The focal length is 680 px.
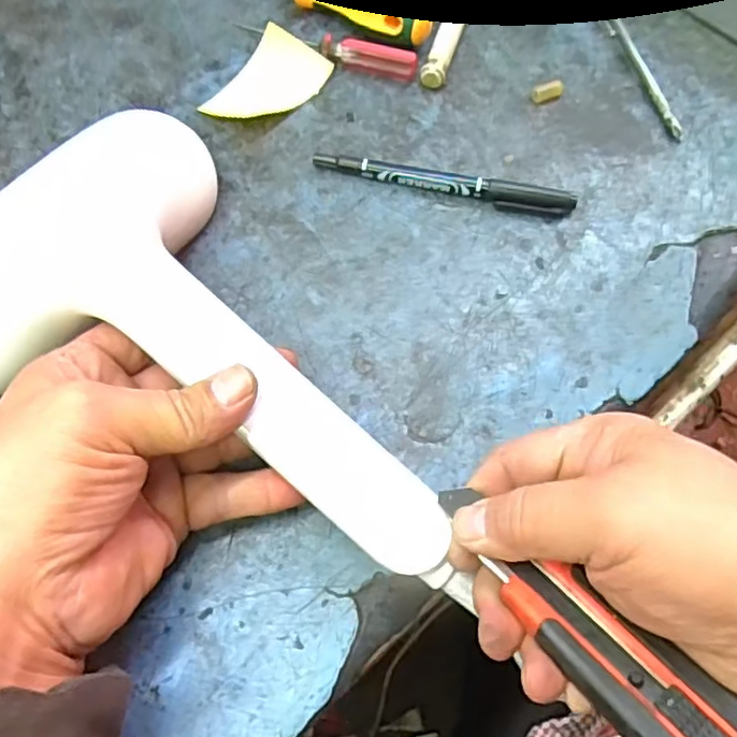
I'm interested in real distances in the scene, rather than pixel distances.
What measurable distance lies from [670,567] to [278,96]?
1.024 ft

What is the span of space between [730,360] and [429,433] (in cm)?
17.0

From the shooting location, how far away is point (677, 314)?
32.9 cm

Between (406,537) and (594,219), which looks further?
(594,219)

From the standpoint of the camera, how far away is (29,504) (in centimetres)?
20.7

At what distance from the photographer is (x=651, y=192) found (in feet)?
1.18

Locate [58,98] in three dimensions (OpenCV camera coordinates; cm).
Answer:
(-17.8, -15.5, 39.0)

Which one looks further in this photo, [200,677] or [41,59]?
[41,59]

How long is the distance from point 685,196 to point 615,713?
0.26 m

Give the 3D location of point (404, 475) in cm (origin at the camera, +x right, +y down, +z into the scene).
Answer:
(1.4, 4.2, 26.9)

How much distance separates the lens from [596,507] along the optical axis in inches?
8.50

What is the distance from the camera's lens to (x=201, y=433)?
24.3 centimetres

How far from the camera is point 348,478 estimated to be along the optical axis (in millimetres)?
268

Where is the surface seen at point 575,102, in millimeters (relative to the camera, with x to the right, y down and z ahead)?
(118, -151, 387)

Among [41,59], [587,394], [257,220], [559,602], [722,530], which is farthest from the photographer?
[41,59]

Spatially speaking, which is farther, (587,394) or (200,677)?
(587,394)

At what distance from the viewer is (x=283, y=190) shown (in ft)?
1.18

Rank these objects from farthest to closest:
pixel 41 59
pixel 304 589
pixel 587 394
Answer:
pixel 41 59 → pixel 587 394 → pixel 304 589

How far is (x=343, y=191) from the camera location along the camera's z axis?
0.36 meters

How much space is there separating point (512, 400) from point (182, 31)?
298 mm

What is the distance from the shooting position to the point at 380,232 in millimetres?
350

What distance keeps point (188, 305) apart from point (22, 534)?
107 millimetres

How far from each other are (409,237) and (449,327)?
0.178 ft
